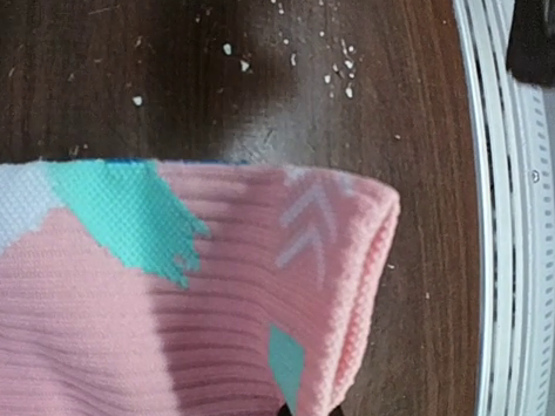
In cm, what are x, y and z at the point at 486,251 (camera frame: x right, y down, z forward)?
(13.4, 2.7, 22.8)

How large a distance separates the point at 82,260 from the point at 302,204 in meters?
0.05

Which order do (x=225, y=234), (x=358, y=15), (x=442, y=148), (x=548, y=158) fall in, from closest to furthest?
(x=225, y=234) → (x=358, y=15) → (x=442, y=148) → (x=548, y=158)

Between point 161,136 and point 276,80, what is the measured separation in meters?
0.05

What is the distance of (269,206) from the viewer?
0.08 m

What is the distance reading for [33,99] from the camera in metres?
0.11

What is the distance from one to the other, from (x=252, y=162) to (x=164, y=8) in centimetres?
6.9

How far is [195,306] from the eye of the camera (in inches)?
3.62

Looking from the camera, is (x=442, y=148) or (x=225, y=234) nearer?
(x=225, y=234)

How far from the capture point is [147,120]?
0.423 feet

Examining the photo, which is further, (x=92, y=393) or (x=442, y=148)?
(x=442, y=148)

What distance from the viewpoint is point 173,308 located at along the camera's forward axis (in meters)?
0.09

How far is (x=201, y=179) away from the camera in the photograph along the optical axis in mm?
88

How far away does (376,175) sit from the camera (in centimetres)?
18.0

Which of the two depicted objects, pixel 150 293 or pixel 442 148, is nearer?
pixel 150 293

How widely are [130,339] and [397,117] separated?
16.1 centimetres

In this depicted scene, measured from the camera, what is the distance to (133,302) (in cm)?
8.9

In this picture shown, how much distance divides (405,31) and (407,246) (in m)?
0.12

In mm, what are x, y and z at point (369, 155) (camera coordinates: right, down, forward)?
(42, -25, 179)

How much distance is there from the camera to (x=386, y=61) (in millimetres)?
191

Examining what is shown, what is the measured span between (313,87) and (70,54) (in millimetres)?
99

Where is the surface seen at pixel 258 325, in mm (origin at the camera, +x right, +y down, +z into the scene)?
(-4, 26, 87)

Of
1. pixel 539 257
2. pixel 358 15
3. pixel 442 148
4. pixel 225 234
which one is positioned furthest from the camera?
pixel 539 257
